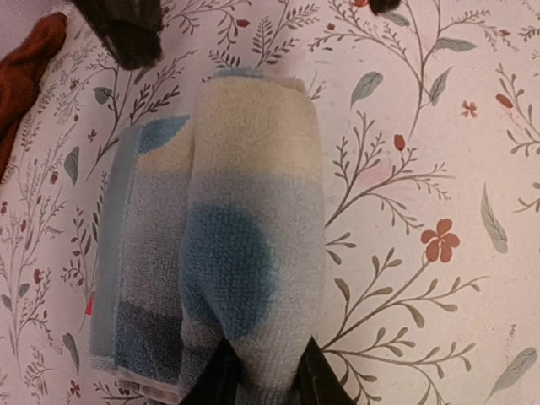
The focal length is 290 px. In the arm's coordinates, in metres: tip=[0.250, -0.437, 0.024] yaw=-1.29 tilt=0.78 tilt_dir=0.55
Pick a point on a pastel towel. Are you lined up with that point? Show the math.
Pastel towel: at (213, 229)
Going straight down, the gripper lands at: (268, 343)
Offset right in the image ≈ -0.008 m
Offset up in the image ≈ 0.037 m
Image right, in the arm's axes = (cos(yaw), sin(yaw)) = (cos(-1.29), sin(-1.29)) = (0.277, -0.961)
Image up, in the arm's axes = (-sin(yaw), cos(yaw)) = (0.961, 0.277)
Move = offset right · image right + offset up · image up = -0.008 · (0.277, -0.961) + 0.037 · (0.961, 0.277) = (0.033, 0.018) m
New position = tip + move = (0.250, -0.437) + (0.033, 0.018) = (0.283, -0.419) m
Length of the move = √(0.033² + 0.018²) = 0.038 m
Lined up (within 0.02 m)? 0.038 ≥ 0.02, so no
